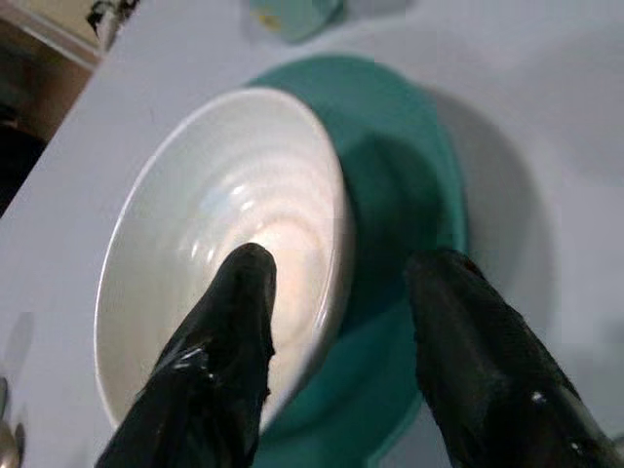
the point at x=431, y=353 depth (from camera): 8 cm
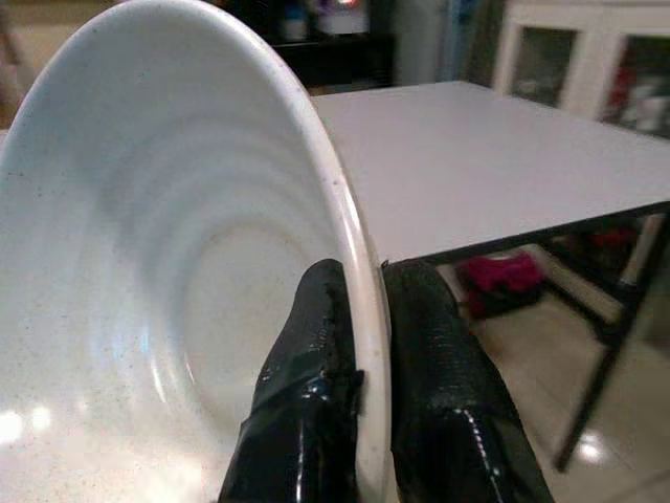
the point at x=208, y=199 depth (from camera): 13 cm
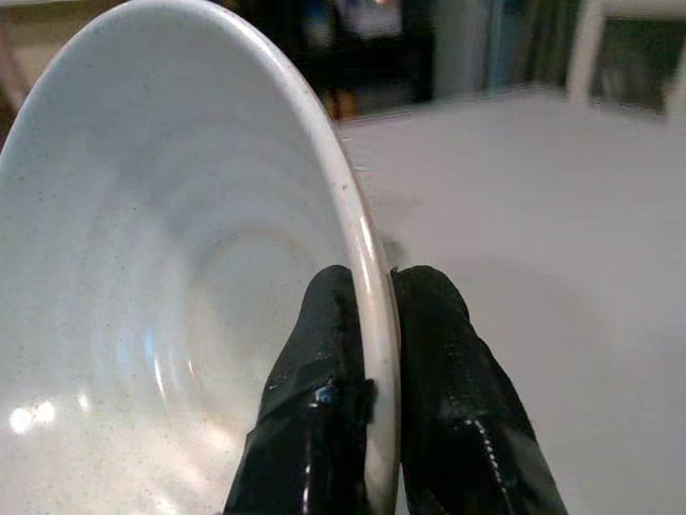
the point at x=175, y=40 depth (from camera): 10 cm
